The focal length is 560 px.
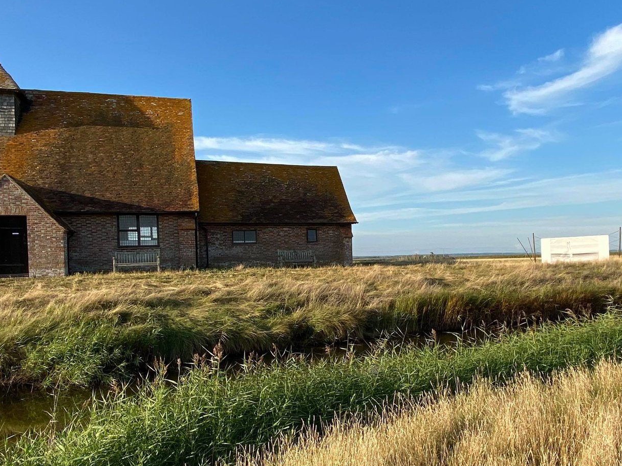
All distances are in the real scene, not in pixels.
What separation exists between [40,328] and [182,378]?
16.0 ft

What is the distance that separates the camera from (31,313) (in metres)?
11.9

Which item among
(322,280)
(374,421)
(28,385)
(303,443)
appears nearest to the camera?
(303,443)

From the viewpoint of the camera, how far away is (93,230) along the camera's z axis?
24.8m

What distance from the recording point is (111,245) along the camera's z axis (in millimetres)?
24984

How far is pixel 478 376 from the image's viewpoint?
24.6 ft

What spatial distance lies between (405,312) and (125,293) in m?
7.09

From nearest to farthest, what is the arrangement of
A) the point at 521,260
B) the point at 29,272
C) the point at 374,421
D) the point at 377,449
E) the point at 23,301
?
the point at 377,449 < the point at 374,421 < the point at 23,301 < the point at 29,272 < the point at 521,260

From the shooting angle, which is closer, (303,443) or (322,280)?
(303,443)

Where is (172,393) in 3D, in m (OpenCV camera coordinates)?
(-1.76, 2.09, 7.13)

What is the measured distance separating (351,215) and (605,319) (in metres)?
18.8

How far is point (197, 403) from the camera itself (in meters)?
6.44

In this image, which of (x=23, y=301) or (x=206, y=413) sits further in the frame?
(x=23, y=301)

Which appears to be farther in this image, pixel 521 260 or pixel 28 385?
pixel 521 260

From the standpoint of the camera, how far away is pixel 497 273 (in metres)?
20.4

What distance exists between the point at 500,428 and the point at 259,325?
8449 mm

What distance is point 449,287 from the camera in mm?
16988

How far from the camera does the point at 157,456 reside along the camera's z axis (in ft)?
17.8

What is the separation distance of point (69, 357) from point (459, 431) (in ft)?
25.2

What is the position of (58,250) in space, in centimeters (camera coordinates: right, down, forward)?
(-1005, 82, 2284)

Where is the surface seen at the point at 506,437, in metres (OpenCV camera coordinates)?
(1.66, 1.74, 4.51)

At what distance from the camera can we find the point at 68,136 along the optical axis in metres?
27.4

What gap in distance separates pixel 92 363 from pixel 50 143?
1981 centimetres
